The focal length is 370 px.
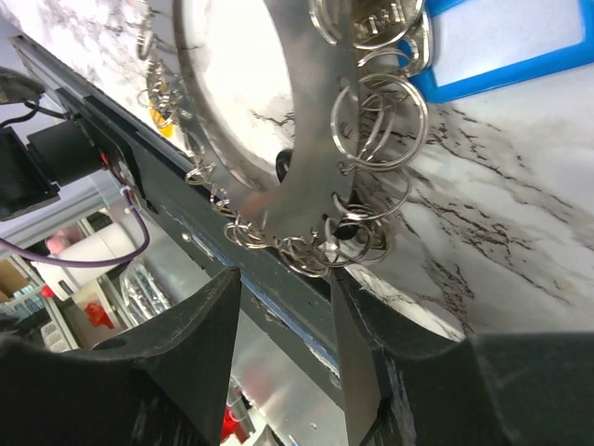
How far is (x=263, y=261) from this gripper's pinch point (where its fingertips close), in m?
0.098

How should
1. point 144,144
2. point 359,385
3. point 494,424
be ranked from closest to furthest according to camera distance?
point 494,424 → point 359,385 → point 144,144

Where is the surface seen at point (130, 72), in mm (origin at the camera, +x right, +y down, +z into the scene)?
(-113, -101, 241)

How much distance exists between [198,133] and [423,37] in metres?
0.136

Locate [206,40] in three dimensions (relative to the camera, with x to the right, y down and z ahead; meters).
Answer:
(-0.039, -0.077, 0.152)

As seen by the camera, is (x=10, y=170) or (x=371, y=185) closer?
(x=371, y=185)

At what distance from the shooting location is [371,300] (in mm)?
102

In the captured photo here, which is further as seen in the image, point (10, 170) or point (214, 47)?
point (10, 170)

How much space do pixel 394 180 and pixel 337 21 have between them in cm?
5.1

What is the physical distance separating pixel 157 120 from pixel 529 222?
0.741 ft

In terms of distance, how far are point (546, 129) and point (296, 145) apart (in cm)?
6.5

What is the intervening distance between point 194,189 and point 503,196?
232mm

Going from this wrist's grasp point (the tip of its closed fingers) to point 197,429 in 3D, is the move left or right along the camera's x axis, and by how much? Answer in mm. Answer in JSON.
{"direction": "left", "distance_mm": 18}

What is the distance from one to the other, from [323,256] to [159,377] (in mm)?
86

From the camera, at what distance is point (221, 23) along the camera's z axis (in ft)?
0.452

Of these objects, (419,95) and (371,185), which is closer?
(419,95)

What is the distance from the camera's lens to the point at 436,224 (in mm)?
111

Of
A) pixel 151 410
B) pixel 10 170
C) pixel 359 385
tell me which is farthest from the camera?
pixel 10 170

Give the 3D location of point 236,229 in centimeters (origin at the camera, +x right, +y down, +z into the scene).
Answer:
(-3.2, 0.2, 18.6)

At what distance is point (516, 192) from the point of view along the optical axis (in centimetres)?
8.7

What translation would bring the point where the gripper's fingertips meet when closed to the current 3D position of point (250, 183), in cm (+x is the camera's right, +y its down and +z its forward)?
(-1.7, -3.9, 2.2)

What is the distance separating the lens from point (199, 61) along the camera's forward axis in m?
0.166

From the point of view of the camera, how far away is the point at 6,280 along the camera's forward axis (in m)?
2.077

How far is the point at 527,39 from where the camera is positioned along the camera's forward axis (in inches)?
2.71

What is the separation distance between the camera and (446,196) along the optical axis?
0.338 feet

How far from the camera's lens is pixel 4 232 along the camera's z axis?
635 millimetres

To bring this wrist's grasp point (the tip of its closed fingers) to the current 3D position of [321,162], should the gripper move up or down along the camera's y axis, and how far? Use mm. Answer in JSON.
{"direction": "up", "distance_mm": 38}
